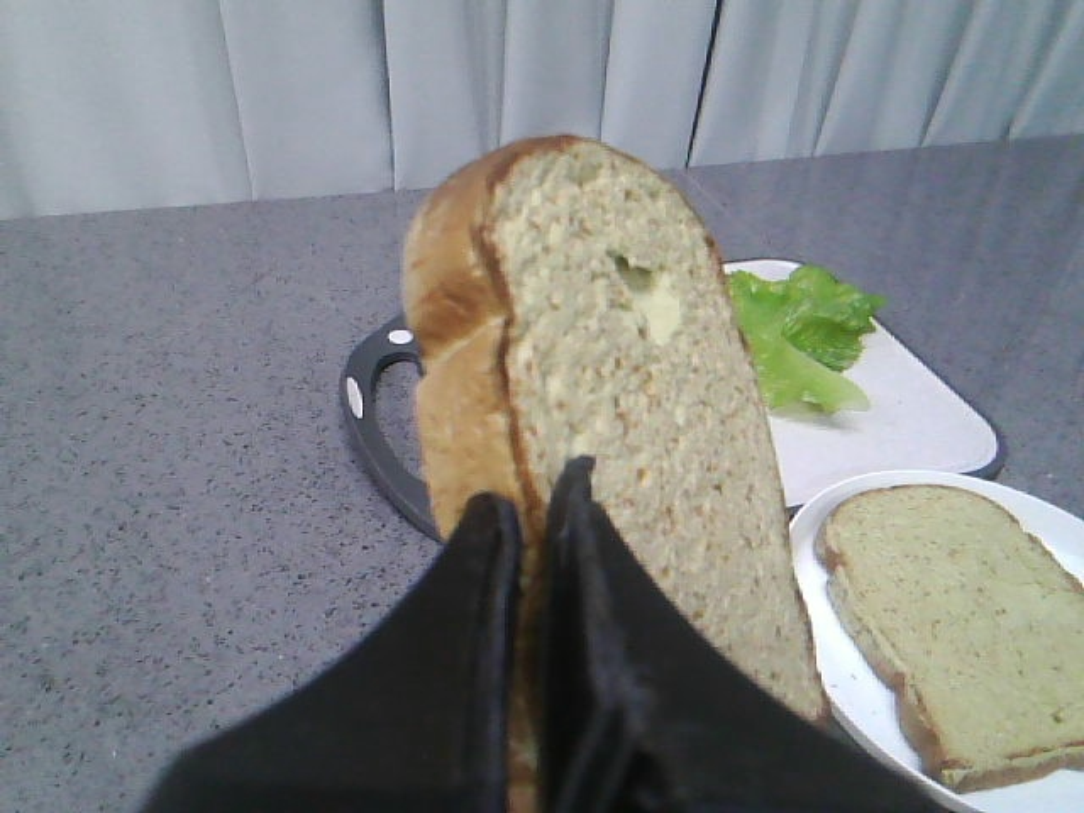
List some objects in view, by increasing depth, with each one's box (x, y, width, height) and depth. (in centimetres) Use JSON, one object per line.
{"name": "white plate", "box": [791, 471, 293, 342], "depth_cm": 33.6}
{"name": "white cutting board", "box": [725, 259, 276, 247], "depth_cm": 48.8}
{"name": "green lettuce", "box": [728, 264, 156, 149], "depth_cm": 53.0}

